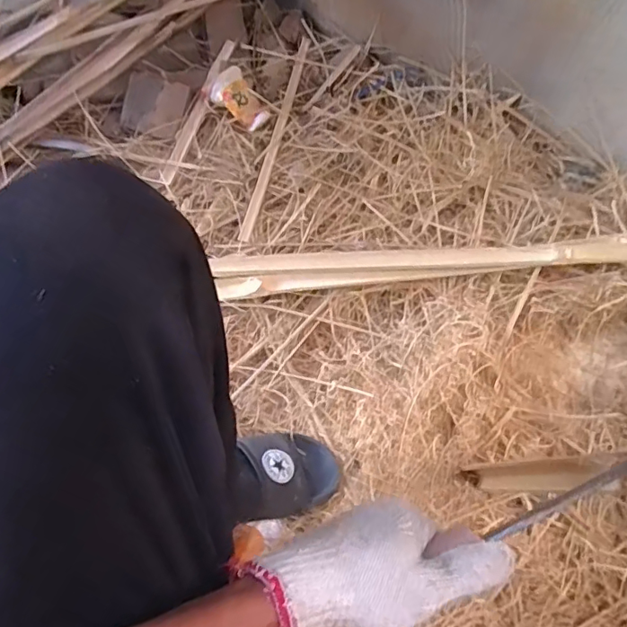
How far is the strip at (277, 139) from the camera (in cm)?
83.6
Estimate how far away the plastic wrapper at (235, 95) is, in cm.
84.0
